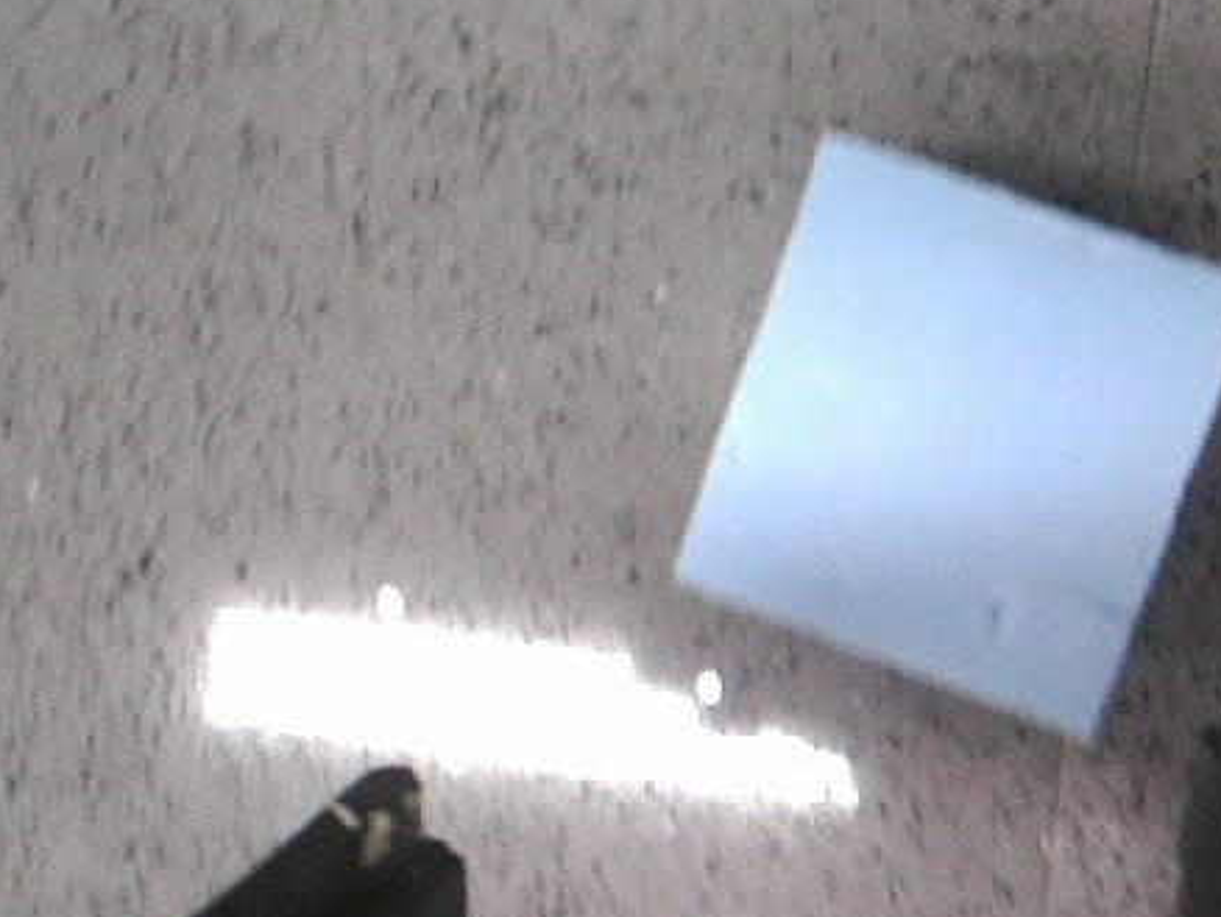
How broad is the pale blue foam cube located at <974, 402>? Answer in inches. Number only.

2.3

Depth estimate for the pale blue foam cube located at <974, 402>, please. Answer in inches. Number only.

7.1

